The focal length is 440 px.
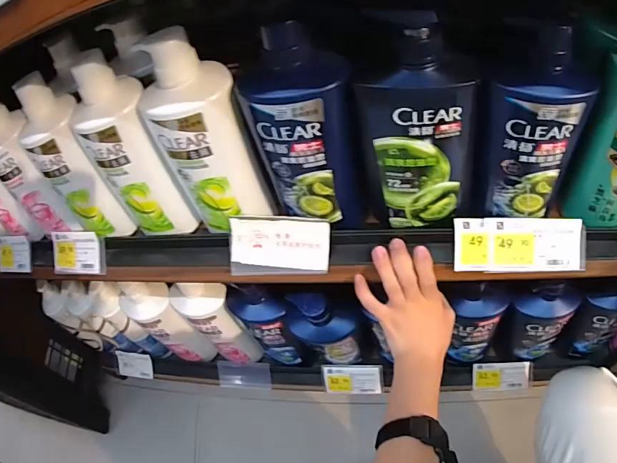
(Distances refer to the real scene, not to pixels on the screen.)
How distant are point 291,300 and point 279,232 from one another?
12.7cm

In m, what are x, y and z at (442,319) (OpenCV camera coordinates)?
(0.134, 0.090, 0.428)

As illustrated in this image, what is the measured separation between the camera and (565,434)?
1.346ft

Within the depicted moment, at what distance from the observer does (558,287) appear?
0.469 m

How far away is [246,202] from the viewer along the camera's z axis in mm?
426

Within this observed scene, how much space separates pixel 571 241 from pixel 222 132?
32.8 cm

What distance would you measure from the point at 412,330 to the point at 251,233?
184mm

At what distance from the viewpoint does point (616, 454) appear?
36.2cm

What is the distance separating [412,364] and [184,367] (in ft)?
1.715

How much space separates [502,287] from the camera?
0.495m

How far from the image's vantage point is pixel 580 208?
36.0 cm

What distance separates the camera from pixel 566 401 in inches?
16.95

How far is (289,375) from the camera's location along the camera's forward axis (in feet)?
2.395

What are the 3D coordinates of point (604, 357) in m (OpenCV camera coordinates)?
(0.487, 0.220, 0.603)

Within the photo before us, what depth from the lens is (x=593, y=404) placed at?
0.407 meters

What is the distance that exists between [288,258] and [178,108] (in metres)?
0.178

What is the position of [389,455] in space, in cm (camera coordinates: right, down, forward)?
(5.6, 18.5, 33.1)
